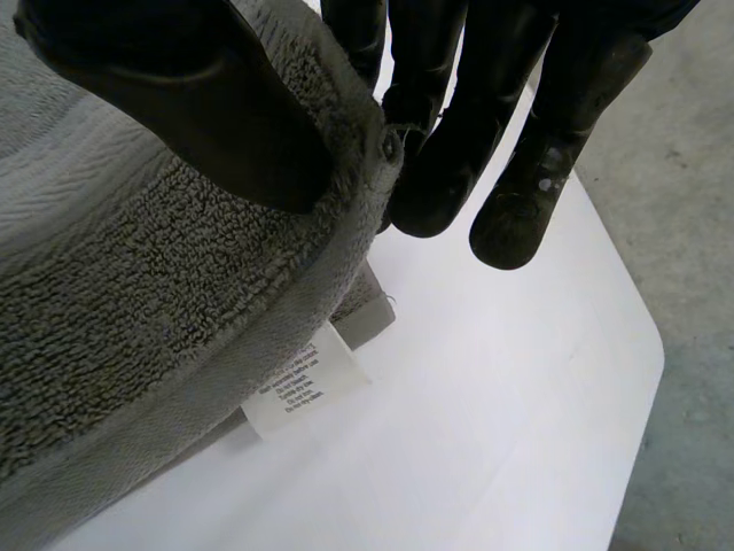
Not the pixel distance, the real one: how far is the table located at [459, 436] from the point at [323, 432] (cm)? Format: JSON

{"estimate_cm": 10.1}

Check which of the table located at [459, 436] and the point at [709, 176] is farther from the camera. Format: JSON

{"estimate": "point at [709, 176]"}

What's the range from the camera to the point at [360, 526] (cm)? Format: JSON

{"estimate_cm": 21.8}

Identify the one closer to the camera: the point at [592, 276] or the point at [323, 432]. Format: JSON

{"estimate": "point at [323, 432]"}

